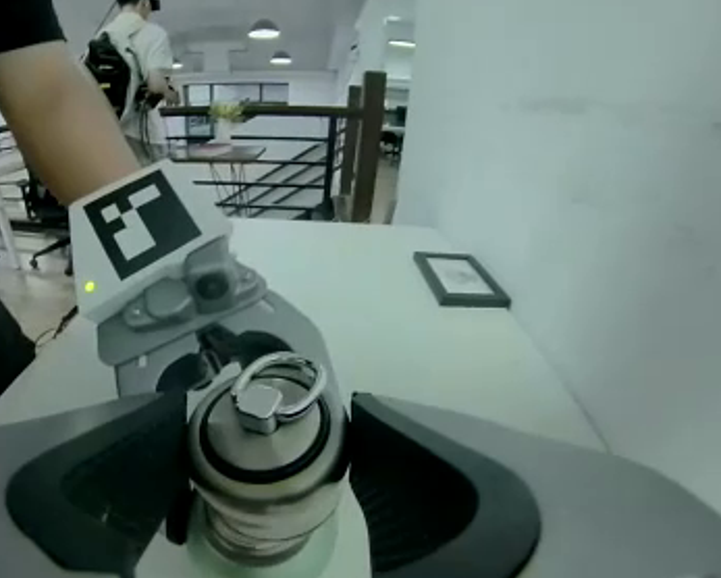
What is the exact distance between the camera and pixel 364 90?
78.47 inches

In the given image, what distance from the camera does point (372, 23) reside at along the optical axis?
3.180 meters

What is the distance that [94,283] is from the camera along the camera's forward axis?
0.115 m

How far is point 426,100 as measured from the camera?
0.795 m

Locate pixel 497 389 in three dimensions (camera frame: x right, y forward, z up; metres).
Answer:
(0.148, 0.338, -0.108)

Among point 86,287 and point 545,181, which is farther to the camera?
point 545,181

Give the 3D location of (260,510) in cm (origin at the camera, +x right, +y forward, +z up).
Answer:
(-2.4, 7.7, -6.2)

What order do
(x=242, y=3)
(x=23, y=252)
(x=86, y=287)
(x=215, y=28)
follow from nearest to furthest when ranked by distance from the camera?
(x=86, y=287) < (x=23, y=252) < (x=242, y=3) < (x=215, y=28)

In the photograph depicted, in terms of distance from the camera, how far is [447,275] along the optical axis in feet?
1.683

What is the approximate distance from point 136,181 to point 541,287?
455 millimetres

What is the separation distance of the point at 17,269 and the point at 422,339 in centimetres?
287.3

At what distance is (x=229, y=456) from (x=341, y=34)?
16.378ft

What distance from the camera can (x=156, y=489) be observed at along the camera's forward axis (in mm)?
67

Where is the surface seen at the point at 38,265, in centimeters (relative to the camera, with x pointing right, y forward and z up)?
(-241.9, 159.7, 10.6)

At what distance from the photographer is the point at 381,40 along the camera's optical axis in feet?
10.885

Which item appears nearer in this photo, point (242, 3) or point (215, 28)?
point (242, 3)

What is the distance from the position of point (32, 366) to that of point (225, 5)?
15.598 feet

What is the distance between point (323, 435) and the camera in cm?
8.8

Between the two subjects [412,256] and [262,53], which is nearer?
[412,256]

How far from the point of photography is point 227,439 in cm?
8.1

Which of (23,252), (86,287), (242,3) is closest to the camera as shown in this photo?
(86,287)

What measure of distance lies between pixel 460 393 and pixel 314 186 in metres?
2.204

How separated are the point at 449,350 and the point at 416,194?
0.619 metres
